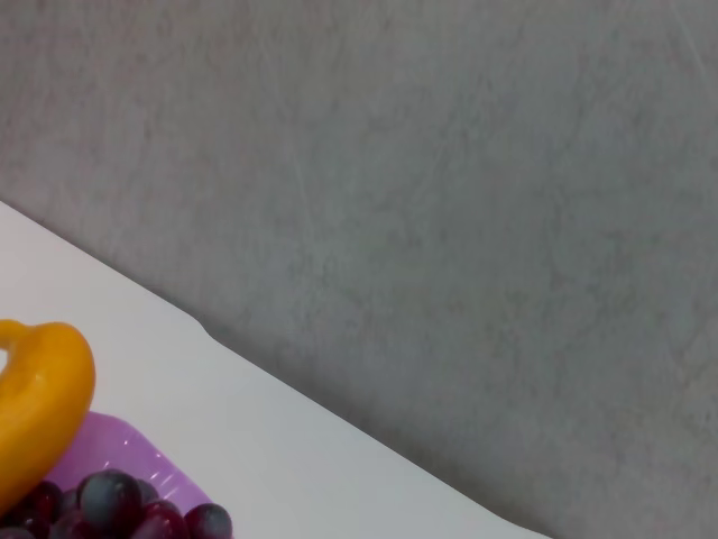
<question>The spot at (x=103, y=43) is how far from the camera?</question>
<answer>31.2 inches</answer>
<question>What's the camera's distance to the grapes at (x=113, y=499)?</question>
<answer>8.3 inches</answer>
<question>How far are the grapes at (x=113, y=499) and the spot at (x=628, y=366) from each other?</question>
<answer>17.0 inches</answer>
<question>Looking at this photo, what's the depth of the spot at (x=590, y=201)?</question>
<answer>21.7 inches</answer>
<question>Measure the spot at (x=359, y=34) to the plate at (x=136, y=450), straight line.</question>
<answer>18.4 inches</answer>
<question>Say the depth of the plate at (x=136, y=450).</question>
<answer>12.1 inches</answer>
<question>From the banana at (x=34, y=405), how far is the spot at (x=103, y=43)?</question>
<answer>26.0 inches</answer>
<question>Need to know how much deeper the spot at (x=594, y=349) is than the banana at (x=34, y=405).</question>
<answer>12.1 inches</answer>
